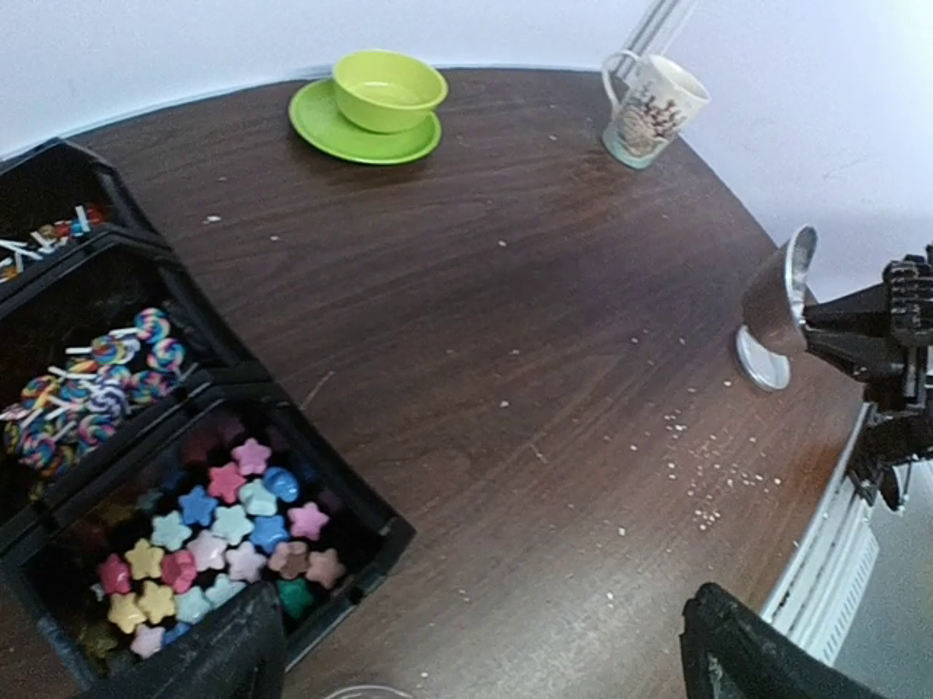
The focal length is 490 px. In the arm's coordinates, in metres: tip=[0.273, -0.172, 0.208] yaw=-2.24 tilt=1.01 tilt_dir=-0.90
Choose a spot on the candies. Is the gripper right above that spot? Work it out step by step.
Candies: pixel (220, 532)
Where the gripper would land: (366, 621)
Error right in the image: about -0.089 m
Error up in the image: about 0.038 m
Image right, in the arm's axes = (cos(yaw), sin(yaw)) = (cos(-2.24), sin(-2.24)) = (-0.620, -0.784)
Image up, in the arm's axes = (-sin(yaw), cos(yaw)) = (0.784, -0.620)
Move = error right * image right + error up * image up = -0.089 * (-0.620, -0.784) + 0.038 * (0.784, -0.620) = (0.085, 0.046) m
New position = tip + move = (0.273, -0.172) + (0.085, 0.046) = (0.358, -0.126) m
Length of the move = sqrt(0.085^2 + 0.046^2) = 0.097 m
Lined up (within 0.02 m)? 0.097 >= 0.02, so no
